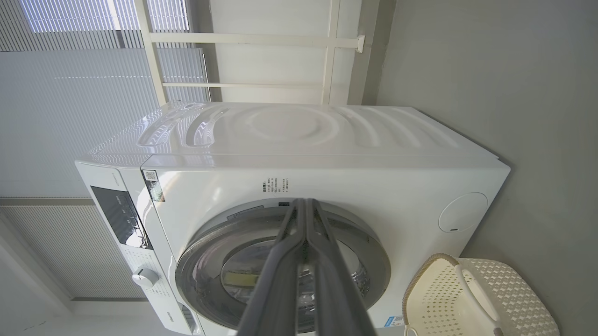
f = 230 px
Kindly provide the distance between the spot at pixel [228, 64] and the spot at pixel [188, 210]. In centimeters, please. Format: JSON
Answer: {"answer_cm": 90.5}
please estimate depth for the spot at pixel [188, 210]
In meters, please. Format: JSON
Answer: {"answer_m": 0.378}
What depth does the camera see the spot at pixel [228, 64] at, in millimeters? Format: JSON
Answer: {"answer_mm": 1076}
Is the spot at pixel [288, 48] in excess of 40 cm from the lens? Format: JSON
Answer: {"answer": true}
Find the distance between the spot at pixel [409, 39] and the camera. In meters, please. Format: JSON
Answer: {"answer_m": 0.815}
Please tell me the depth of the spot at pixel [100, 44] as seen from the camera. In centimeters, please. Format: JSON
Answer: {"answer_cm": 101.6}
